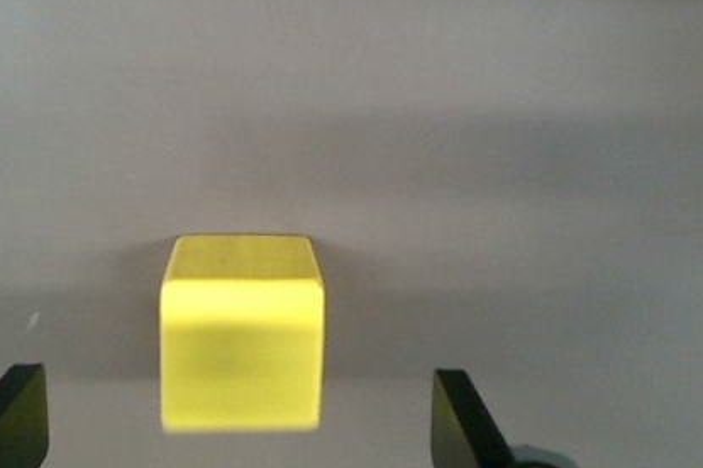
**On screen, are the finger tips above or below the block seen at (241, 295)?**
The finger tips appear below the block seen at (241, 295) in the frame.

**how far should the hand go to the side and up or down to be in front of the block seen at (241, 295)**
0.3 cm to the left and 0.9 cm up to line up with the block seen at (241, 295).

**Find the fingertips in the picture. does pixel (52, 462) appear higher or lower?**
Pixel (52, 462) is lower in the picture.

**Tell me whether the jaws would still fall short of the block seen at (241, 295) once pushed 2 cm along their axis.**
yes

